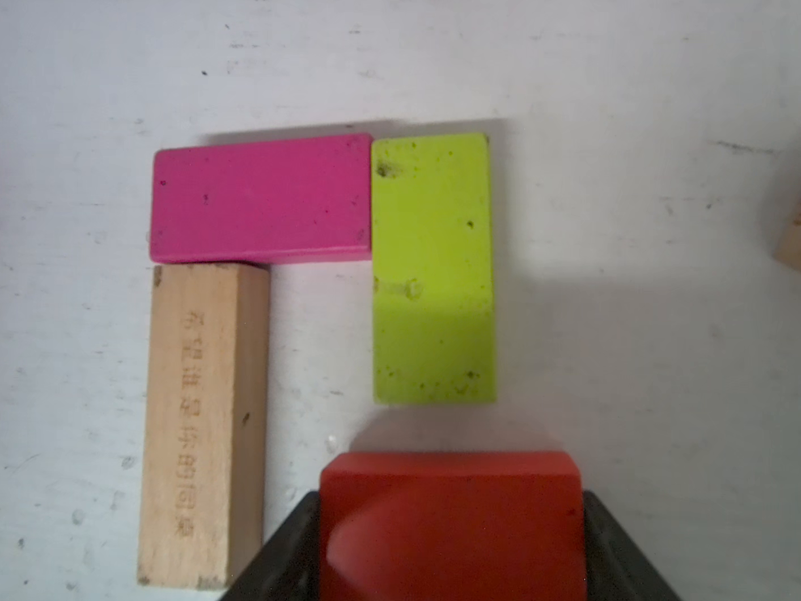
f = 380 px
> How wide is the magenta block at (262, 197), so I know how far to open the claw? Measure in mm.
approx. 29 millimetres
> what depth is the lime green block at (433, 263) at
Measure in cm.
approx. 9.2 centimetres
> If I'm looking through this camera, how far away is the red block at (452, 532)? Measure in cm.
approx. 8.4 centimetres
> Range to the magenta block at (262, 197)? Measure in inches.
approx. 3.9 inches
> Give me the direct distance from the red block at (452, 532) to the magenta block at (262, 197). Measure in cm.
approx. 8.8 centimetres
